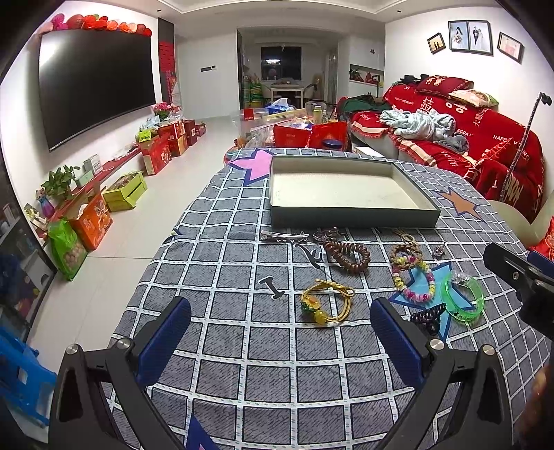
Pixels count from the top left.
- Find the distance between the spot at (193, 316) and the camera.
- 7.8 inches
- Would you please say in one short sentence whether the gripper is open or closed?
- The gripper is open.
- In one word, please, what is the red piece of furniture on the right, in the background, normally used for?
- Sitting
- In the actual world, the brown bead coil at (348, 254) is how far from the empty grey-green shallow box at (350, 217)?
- 2.4 inches
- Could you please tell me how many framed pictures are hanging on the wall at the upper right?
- Three framed pictures
